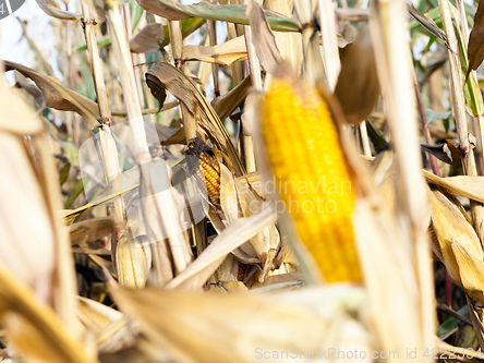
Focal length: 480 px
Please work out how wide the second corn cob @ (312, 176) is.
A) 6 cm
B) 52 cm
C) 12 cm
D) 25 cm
A)
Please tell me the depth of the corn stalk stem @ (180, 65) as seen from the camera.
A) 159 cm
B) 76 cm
B)
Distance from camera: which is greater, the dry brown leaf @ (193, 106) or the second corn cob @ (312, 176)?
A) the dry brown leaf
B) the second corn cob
A)
